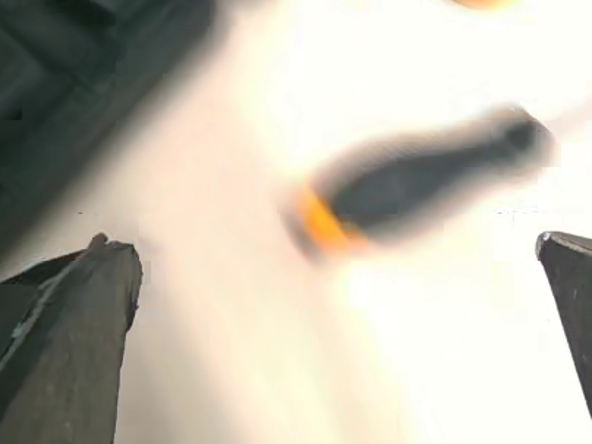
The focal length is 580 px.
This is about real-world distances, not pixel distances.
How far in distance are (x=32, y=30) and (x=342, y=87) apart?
4.68 inches

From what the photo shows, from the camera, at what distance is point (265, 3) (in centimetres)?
22.9

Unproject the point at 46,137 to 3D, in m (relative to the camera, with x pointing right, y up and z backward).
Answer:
(-0.082, 0.028, -0.189)

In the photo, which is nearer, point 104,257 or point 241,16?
point 104,257

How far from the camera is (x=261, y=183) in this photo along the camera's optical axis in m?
0.205

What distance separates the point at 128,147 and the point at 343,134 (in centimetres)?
7.9

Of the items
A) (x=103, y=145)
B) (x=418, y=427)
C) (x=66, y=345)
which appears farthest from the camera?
(x=103, y=145)

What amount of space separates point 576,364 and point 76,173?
17.1 cm

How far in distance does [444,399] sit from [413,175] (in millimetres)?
71

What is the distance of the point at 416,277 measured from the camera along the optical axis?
0.626 ft

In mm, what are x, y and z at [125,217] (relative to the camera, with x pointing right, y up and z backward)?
(-60, 2, -203)

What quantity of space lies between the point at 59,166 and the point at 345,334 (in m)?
0.111

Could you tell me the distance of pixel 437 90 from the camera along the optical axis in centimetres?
21.3

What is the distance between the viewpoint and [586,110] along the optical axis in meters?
0.206

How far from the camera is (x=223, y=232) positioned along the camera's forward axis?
20.0 cm

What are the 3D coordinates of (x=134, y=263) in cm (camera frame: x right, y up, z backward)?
(-2.9, -0.7, -10.4)

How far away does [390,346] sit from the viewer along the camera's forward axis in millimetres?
184

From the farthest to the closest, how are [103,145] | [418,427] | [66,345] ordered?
[103,145] → [418,427] → [66,345]

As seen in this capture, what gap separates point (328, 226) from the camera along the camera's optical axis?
0.194 metres

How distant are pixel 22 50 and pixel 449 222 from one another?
6.56 inches

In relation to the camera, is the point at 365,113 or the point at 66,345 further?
the point at 365,113

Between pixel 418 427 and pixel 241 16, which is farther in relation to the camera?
pixel 241 16

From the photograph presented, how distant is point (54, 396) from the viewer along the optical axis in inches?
2.58
